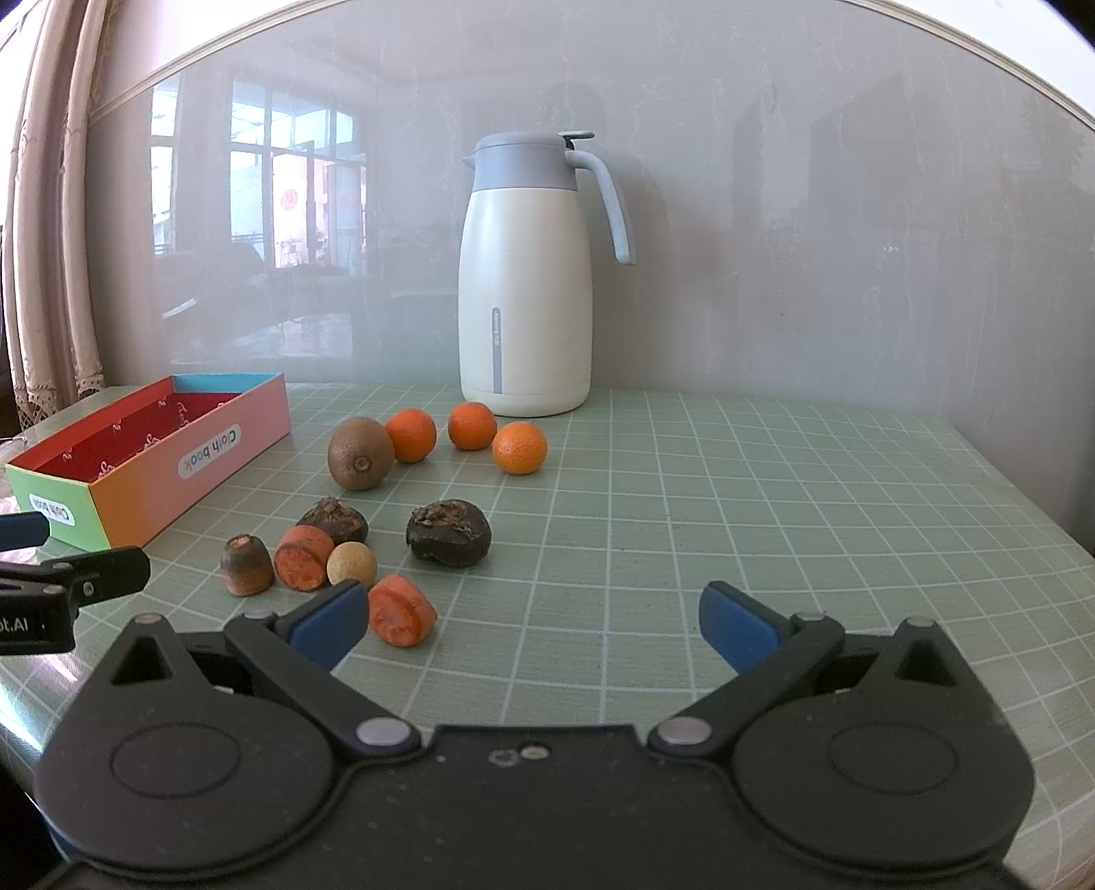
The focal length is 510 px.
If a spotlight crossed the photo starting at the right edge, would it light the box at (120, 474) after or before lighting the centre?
after
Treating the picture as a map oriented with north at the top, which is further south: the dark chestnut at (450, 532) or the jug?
the dark chestnut
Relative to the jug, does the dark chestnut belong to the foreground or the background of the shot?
the foreground
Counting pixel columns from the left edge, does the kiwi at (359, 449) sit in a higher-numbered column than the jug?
no
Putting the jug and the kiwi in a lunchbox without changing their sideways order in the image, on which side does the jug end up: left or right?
right
